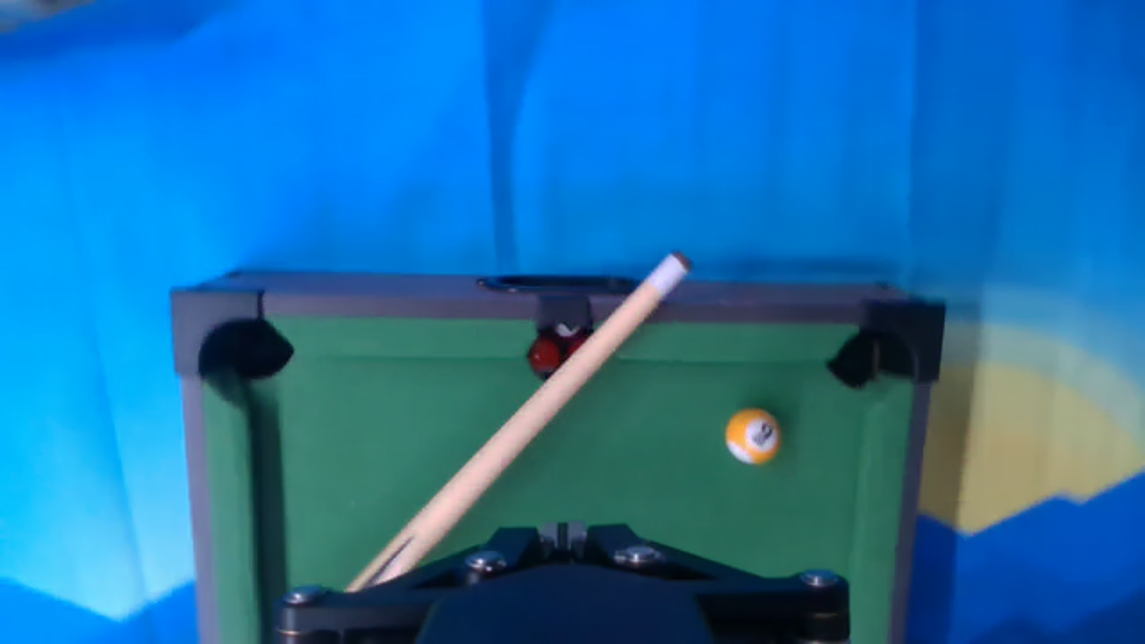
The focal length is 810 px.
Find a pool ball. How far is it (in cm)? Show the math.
Location: (754, 428)
Edge pixels: (752, 410), (752, 464)
Size in the image = 464 − 410 = 54 px
Real size ≈ 2.5 cm
Depth = focal length × real size ÷ size in the image = 810 × 2.5 ÷ 54 = 37.5 cm
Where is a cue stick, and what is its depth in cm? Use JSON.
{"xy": [519, 428], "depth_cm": 34.6}
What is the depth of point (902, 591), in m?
0.40
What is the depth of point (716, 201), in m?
0.41
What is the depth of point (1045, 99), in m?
0.42
